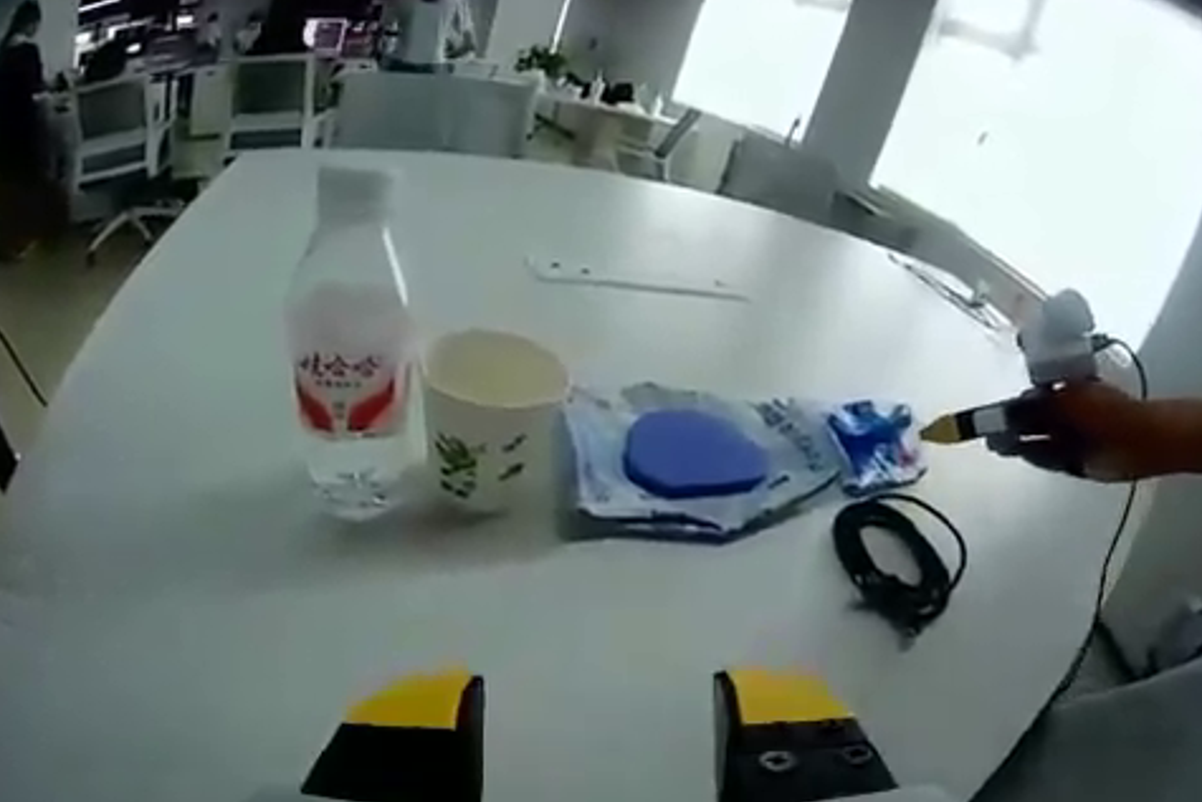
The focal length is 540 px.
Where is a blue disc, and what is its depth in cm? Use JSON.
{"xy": [694, 456], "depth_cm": 35.1}
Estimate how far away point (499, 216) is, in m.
0.670
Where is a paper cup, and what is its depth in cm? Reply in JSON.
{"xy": [492, 418], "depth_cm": 23.5}
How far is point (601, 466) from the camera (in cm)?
32.3
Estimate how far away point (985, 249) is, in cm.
205.5
